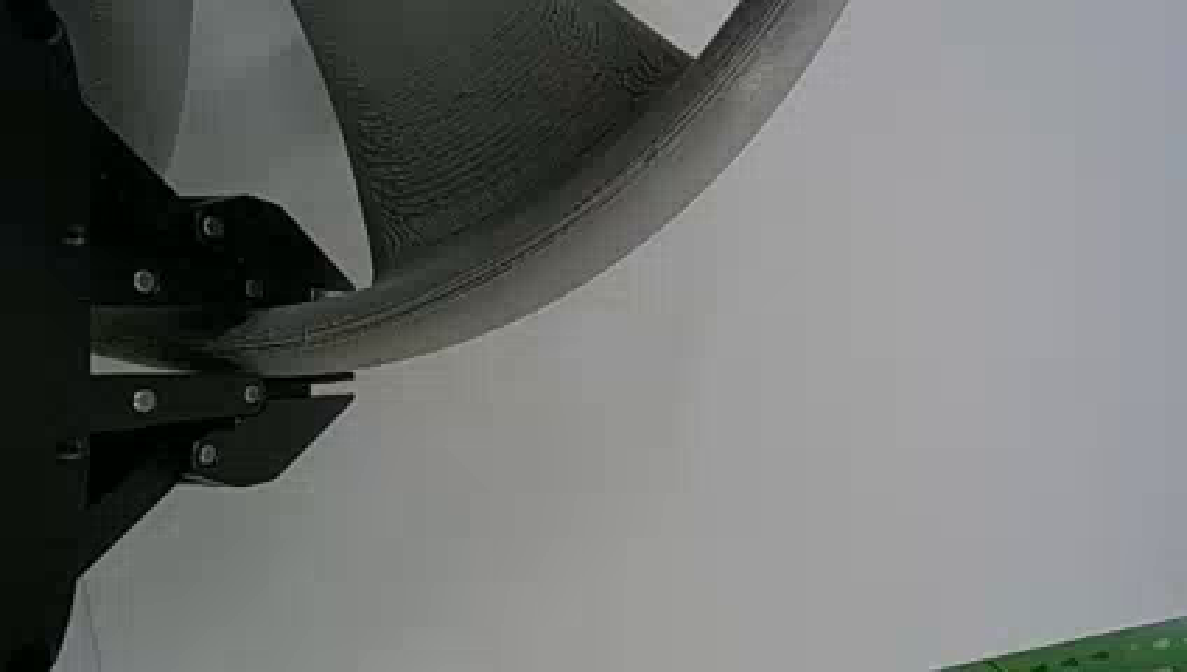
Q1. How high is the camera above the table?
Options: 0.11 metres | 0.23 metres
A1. 0.23 metres

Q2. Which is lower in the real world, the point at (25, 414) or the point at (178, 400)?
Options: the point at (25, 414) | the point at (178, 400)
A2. the point at (178, 400)

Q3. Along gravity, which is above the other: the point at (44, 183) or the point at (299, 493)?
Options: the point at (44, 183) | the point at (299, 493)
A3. the point at (44, 183)

